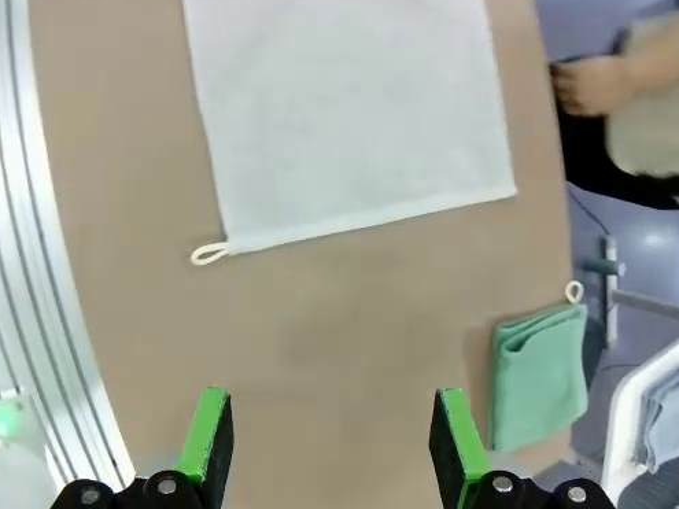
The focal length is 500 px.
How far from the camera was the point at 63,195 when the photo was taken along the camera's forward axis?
0.397 m

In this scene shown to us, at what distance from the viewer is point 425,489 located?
0.584 m

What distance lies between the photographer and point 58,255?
20.50 inches

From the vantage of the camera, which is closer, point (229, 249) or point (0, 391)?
point (229, 249)

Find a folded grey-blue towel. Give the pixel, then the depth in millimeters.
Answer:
(670, 412), 746 millimeters

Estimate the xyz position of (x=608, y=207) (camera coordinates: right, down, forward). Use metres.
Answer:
(1.150, -0.208, 1.919)

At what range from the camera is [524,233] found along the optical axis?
1.966ft

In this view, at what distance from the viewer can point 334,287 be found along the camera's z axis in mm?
505

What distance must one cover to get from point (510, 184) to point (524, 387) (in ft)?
0.846

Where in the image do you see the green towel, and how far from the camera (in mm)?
(539, 380), 612 mm

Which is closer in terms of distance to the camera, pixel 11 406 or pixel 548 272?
pixel 11 406

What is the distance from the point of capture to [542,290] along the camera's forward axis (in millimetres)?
622

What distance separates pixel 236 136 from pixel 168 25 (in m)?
0.129

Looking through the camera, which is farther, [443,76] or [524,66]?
[524,66]

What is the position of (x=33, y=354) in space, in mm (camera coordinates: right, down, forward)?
(-369, 118, 515)

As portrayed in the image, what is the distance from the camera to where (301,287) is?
0.492 metres

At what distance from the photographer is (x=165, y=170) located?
0.431m

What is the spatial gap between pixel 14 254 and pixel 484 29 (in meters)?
0.623

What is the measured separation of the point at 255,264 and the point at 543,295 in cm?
38.6
